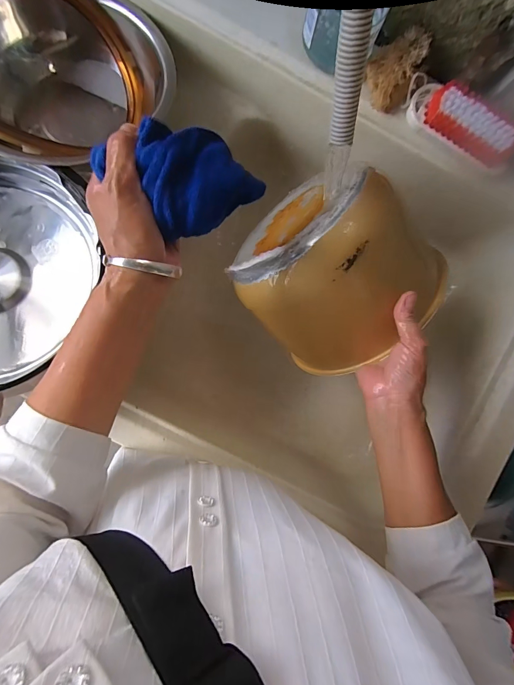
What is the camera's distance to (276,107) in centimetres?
48.3

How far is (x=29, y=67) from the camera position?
420mm

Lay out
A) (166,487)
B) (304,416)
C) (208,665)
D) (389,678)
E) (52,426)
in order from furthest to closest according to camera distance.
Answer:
(304,416)
(166,487)
(52,426)
(389,678)
(208,665)

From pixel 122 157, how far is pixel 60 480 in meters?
0.232

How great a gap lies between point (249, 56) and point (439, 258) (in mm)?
342

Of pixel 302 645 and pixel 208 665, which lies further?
pixel 302 645

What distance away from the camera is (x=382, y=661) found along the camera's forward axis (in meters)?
0.176

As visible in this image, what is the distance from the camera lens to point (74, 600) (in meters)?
0.166

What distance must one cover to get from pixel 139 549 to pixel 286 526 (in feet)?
0.327

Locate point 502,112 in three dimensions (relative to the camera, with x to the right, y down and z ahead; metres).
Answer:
(0.298, -0.279, 0.411)

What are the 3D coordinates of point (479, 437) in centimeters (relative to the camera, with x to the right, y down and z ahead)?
(28.2, 12.0, 42.9)

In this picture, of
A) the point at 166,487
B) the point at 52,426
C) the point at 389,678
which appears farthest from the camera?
the point at 166,487

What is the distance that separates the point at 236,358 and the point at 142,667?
503 mm

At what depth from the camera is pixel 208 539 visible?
8.82 inches

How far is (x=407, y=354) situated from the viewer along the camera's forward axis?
0.334m

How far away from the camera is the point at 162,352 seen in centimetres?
61.1

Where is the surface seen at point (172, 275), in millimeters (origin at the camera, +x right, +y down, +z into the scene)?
(-66, -53, 266)

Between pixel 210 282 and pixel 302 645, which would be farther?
pixel 210 282

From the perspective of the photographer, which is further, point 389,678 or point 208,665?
point 389,678

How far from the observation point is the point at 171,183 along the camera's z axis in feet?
0.741

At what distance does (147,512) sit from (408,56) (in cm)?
53.3

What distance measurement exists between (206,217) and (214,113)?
13.70 inches

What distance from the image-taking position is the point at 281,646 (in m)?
0.171
